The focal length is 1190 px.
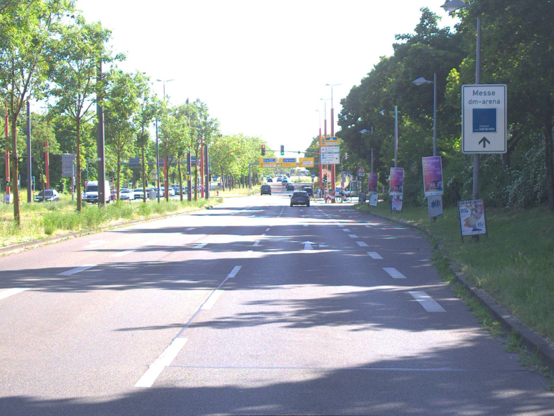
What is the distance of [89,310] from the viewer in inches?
576

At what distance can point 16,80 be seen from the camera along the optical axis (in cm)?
3435

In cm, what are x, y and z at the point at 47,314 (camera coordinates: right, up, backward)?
(-276, -127, -1425)

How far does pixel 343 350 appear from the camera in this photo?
11.4 meters

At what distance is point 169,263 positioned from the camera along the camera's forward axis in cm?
2412

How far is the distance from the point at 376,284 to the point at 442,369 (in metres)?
8.90

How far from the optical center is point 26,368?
994 cm

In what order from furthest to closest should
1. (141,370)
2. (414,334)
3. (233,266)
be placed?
(233,266), (414,334), (141,370)

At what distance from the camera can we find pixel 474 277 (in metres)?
18.9

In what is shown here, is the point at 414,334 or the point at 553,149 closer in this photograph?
the point at 414,334

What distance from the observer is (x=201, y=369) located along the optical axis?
1012cm

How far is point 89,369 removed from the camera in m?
10.0

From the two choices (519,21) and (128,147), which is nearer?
(519,21)

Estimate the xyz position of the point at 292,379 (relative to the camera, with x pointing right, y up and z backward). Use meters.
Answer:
(0.12, -1.38, -9.63)

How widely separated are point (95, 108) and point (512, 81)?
17.1 metres

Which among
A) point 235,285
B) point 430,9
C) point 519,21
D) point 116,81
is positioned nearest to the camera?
point 235,285

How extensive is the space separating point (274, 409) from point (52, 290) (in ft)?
32.0

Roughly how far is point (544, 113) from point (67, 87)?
17.4 metres

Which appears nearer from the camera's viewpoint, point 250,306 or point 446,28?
point 250,306

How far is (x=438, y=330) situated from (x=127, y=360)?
3.95 meters

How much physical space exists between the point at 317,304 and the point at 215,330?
10.4 ft

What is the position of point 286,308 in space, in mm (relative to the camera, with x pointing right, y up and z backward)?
(123, -1286, -15263)

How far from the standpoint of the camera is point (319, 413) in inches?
321
